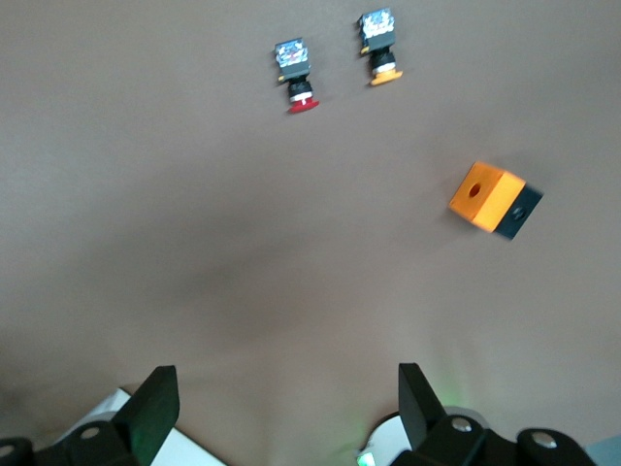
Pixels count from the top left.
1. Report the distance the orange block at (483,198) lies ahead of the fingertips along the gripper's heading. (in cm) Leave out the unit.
31.8
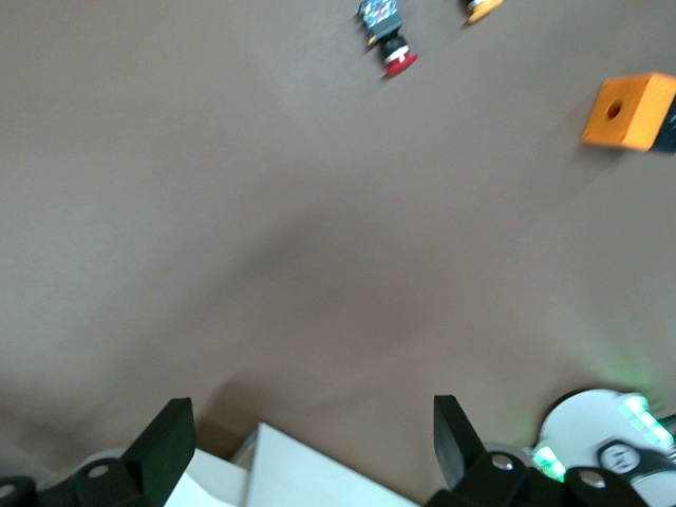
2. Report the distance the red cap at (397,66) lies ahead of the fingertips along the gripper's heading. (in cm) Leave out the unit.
31.3
